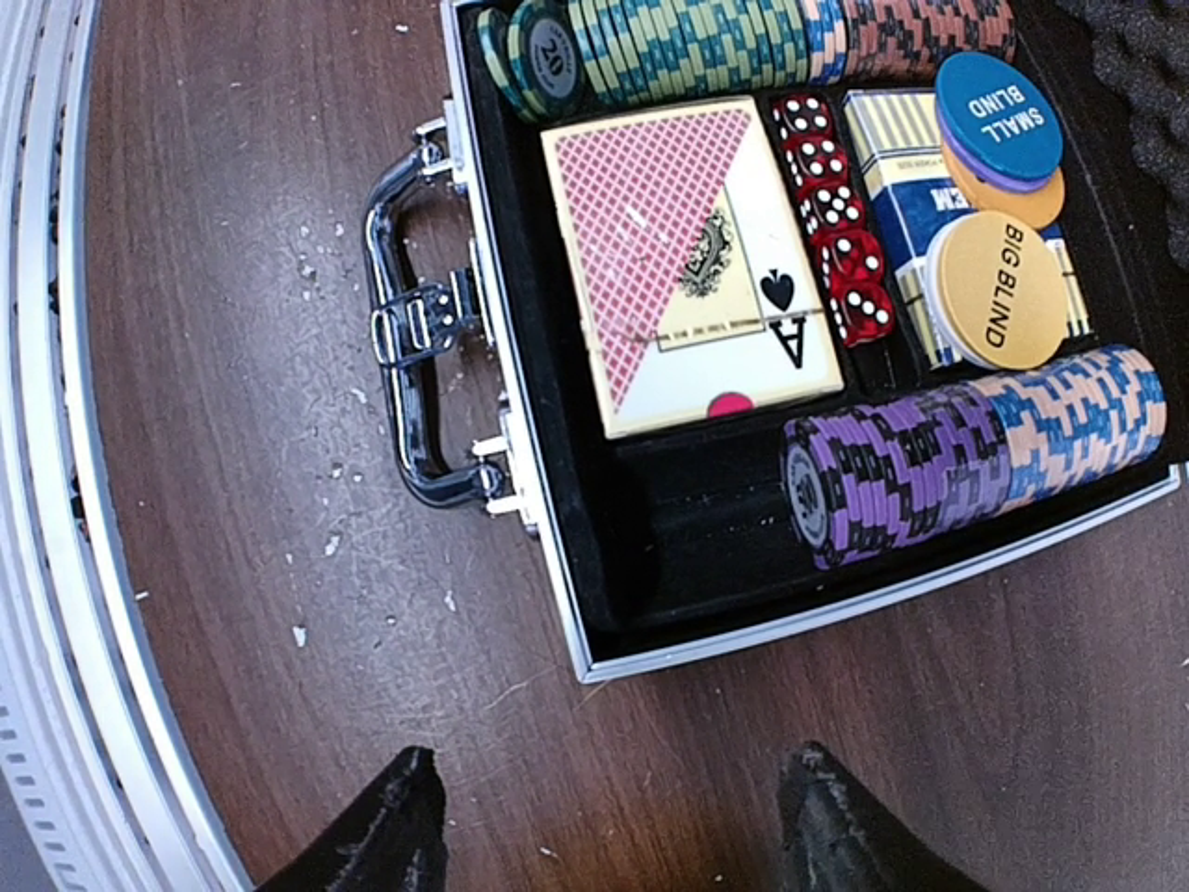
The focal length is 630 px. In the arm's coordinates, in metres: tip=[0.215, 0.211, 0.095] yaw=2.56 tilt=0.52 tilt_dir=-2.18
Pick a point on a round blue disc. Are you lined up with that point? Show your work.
Round blue disc: pixel (1000, 119)
Where the gripper would land: (609, 690)
Error right in the picture ≈ 0.126 m
Error up in the picture ≈ 0.158 m
Picture right, in the arm's axes = (cos(yaw), sin(yaw)) = (cos(2.56), sin(2.56)) = (-0.836, 0.549)
Picture up, in the arm's axes = (-sin(yaw), cos(yaw)) = (-0.549, -0.836)
Move = error right * picture right + error up * picture up = 0.126 * (-0.836, 0.549) + 0.158 * (-0.549, -0.836) = (-0.192, -0.063) m
Goal = tip + move = (0.215, 0.211) + (-0.192, -0.063) = (0.023, 0.148) m
Distance to move = sqrt((-0.192)^2 + (-0.063)^2) = 0.202 m
Lined up (within 0.02 m)? 0.202 >= 0.02, so no
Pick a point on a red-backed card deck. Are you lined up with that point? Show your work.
Red-backed card deck: pixel (699, 305)
Where the gripper would land: (609, 690)
Error right in the picture ≈ 0.026 m
Error up in the picture ≈ 0.096 m
Picture right, in the arm's axes = (cos(yaw), sin(yaw)) = (cos(2.56), sin(2.56)) = (-0.836, 0.549)
Picture up, in the arm's axes = (-sin(yaw), cos(yaw)) = (-0.549, -0.836)
Move = error right * picture right + error up * picture up = 0.026 * (-0.836, 0.549) + 0.096 * (-0.549, -0.836) = (-0.074, -0.066) m
Goal = tip + move = (0.215, 0.211) + (-0.074, -0.066) = (0.141, 0.145) m
Distance to move = sqrt((-0.074)^2 + (-0.066)^2) = 0.099 m
Lined up (within 0.02 m)? 0.099 >= 0.02, so no
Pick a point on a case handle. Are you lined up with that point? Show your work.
Case handle: pixel (418, 320)
Where the gripper would land: (609, 690)
Error right in the picture ≈ -0.049 m
Error up in the picture ≈ 0.097 m
Picture right, in the arm's axes = (cos(yaw), sin(yaw)) = (cos(2.56), sin(2.56)) = (-0.836, 0.549)
Picture up, in the arm's axes = (-sin(yaw), cos(yaw)) = (-0.549, -0.836)
Move = error right * picture right + error up * picture up = -0.049 * (-0.836, 0.549) + 0.097 * (-0.549, -0.836) = (-0.012, -0.108) m
Goal = tip + move = (0.215, 0.211) + (-0.012, -0.108) = (0.203, 0.103) m
Distance to move = sqrt((-0.012)^2 + (-0.108)^2) = 0.109 m
Lined up (within 0.02 m)? 0.109 >= 0.02, so no
